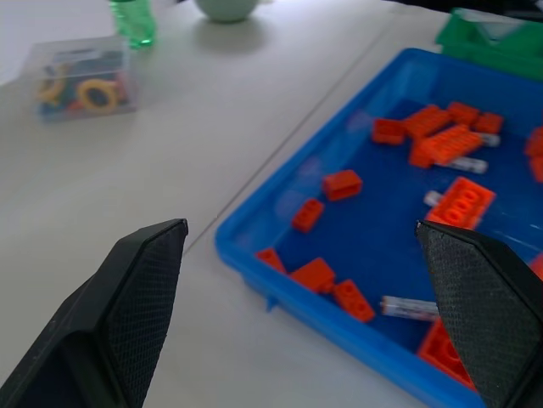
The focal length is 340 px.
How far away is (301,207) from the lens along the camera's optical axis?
28.8 cm

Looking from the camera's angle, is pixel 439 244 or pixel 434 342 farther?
pixel 434 342

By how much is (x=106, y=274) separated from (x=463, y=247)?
80mm

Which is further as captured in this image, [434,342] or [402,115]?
[402,115]

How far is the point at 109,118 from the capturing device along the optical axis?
408 mm

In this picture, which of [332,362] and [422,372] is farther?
[332,362]

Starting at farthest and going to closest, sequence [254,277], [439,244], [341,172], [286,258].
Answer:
1. [341,172]
2. [286,258]
3. [254,277]
4. [439,244]

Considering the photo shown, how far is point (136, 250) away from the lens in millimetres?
72

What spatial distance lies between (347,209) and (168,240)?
23.0 cm

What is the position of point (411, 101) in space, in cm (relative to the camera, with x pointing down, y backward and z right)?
(-12.9, -40.9, 17.1)

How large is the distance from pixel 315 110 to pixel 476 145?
177 millimetres

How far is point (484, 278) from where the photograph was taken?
71 mm

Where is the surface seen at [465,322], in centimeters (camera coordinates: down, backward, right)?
(2.7, -7.8, 4.5)

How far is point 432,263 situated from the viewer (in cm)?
9.3

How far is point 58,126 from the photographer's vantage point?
0.40m

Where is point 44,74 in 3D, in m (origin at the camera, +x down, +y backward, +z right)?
(-0.155, -0.387, -0.270)

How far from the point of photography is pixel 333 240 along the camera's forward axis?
27.6 centimetres

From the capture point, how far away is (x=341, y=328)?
0.576ft

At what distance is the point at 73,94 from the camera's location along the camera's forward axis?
0.39 meters

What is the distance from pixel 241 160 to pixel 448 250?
10.88 inches

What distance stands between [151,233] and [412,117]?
0.36 meters

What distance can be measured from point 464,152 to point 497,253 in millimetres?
294

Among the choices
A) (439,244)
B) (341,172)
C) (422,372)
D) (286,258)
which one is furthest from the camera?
(341,172)
